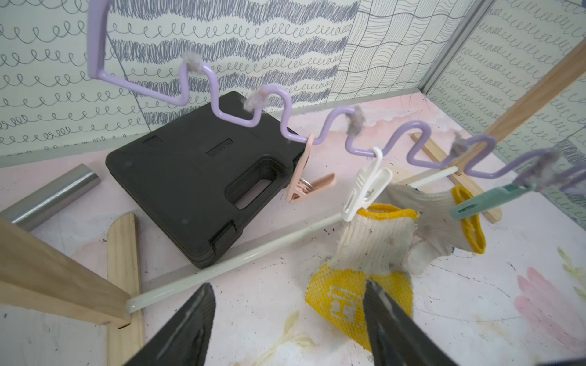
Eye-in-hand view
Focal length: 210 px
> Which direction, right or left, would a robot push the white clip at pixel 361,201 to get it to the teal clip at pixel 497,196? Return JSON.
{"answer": "right"}
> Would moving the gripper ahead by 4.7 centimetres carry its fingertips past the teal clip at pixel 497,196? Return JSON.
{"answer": false}
